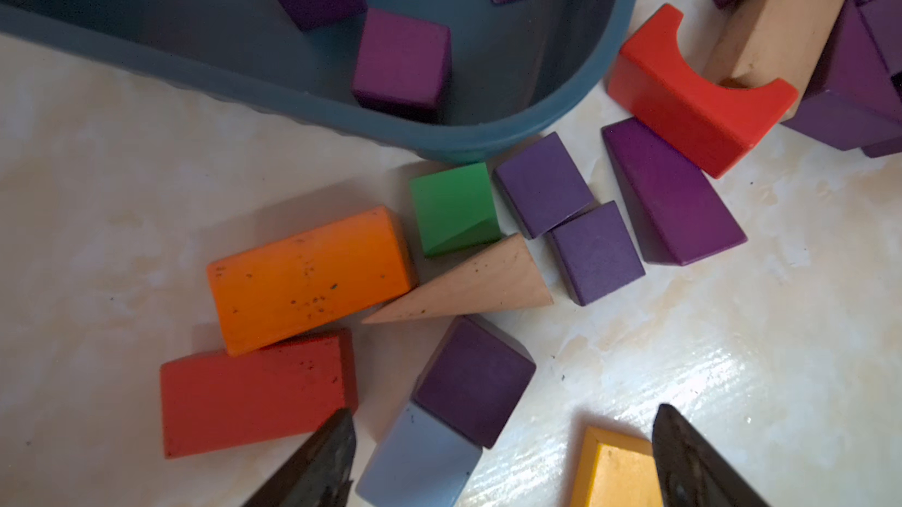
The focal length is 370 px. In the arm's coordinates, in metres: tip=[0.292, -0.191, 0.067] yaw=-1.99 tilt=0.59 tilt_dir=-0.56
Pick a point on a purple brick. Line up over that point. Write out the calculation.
Purple brick: at (473, 381)
Spot straight below the gripper: (493, 389)
Error right in the image ≈ -0.007 m
Error up in the image ≈ 0.003 m
Image right, in the arm's axes = (cos(yaw), sin(yaw)) = (cos(-1.99), sin(-1.99)) = (-0.407, -0.913)
Image up, in the arm's axes = (-sin(yaw), cos(yaw)) = (0.913, -0.407)
Move = error right × image right + error up × image up = -0.007 × (-0.407, -0.913) + 0.003 × (0.913, -0.407) = (0.006, 0.005) m
Target = tip + move = (0.292, -0.191) + (0.006, 0.005) = (0.298, -0.186) m
Length of the move = √(0.006² + 0.005²) = 0.008 m
Lined up to begin with (within 0.02 m)? 0.008 < 0.02, so yes
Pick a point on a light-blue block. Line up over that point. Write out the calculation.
Light-blue block: at (417, 468)
Spot straight below the gripper: (493, 389)
Error right in the image ≈ -0.024 m
Error up in the image ≈ -0.022 m
Image right, in the arm's axes = (cos(yaw), sin(yaw)) = (cos(-1.99), sin(-1.99)) = (-0.407, -0.913)
Image up, in the arm's axes = (-sin(yaw), cos(yaw)) = (0.913, -0.407)
Move = error right × image right + error up × image up = -0.024 × (-0.407, -0.913) + (-0.022) × (0.913, -0.407) = (-0.010, 0.031) m
Target = tip + move = (0.292, -0.191) + (-0.010, 0.031) = (0.282, -0.160) m
Length of the move = √((-0.010)² + 0.031²) = 0.033 m
Lined up to begin with (within 0.02 m)? 0.033 ≥ 0.02, so no
